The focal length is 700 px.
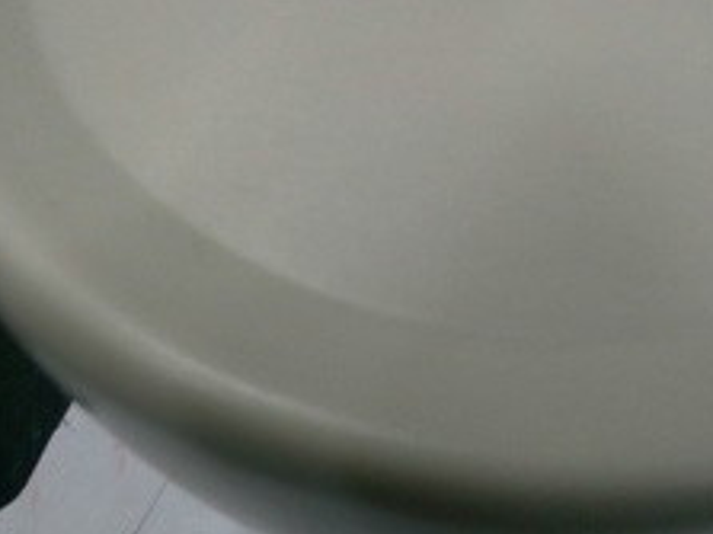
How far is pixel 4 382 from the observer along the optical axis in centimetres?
8.2

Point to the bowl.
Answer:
(474, 212)

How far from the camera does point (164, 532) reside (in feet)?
0.592

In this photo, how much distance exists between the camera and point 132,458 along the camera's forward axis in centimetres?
18.8

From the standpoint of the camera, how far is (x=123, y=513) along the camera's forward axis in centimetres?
18.3
